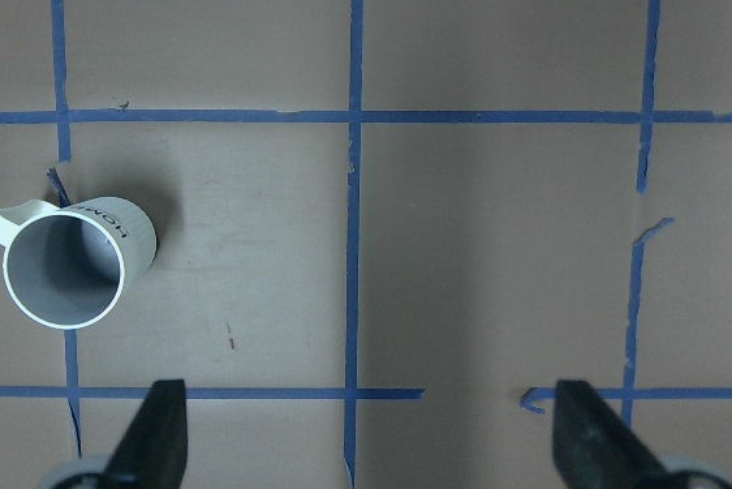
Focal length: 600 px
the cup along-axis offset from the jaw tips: 34cm
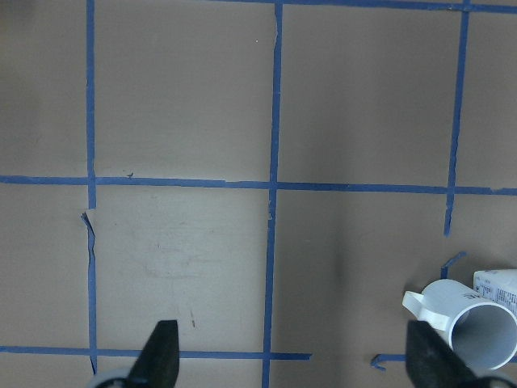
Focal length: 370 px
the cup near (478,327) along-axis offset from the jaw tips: 31cm
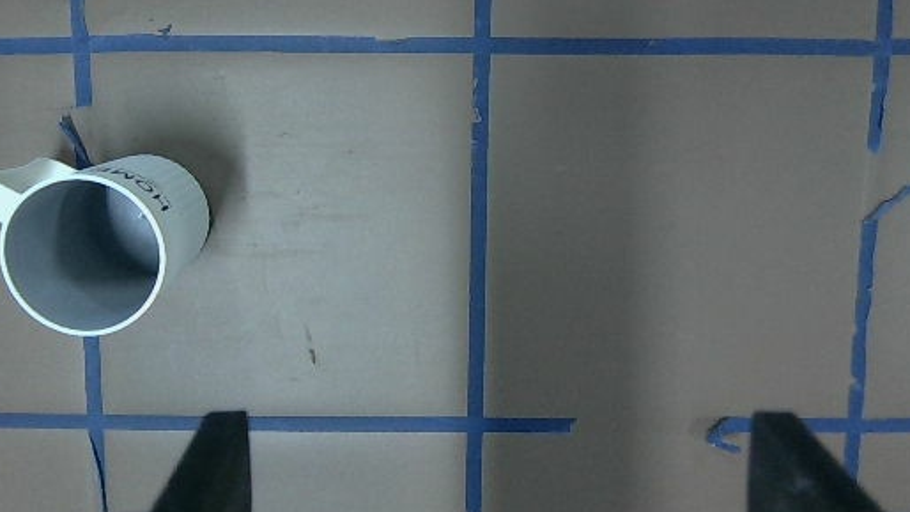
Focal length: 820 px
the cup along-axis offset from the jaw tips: 33cm
